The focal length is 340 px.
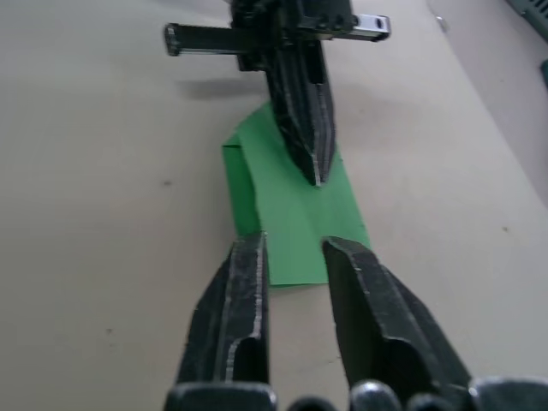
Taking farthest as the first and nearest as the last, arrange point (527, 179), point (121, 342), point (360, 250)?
point (527, 179) → point (121, 342) → point (360, 250)

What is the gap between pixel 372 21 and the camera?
0.184 m

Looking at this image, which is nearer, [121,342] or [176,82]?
[121,342]

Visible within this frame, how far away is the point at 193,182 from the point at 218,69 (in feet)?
0.249

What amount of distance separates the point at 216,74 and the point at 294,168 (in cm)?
6.9

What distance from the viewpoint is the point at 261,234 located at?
98mm

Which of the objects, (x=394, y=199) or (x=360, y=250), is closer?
(x=360, y=250)

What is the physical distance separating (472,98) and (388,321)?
0.289 metres

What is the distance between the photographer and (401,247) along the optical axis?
0.181m

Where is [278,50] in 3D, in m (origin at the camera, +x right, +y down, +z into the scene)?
(0.002, -0.075, 0.165)

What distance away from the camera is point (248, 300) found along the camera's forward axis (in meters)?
0.067

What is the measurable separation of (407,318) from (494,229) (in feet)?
0.639

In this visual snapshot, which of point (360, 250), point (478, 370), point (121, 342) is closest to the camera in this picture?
point (360, 250)

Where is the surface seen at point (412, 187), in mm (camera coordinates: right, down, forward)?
(85, -10, 205)

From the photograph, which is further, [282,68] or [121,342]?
[282,68]

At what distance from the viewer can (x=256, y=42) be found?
168mm

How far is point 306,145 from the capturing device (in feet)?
0.555

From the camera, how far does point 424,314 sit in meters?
0.066

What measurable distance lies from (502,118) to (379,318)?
30.6cm

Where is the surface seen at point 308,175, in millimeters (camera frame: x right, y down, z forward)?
(18, -15, 175)

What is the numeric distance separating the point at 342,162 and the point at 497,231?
0.118 metres

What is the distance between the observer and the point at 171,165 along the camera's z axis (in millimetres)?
151

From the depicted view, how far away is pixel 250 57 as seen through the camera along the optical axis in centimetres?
17.4
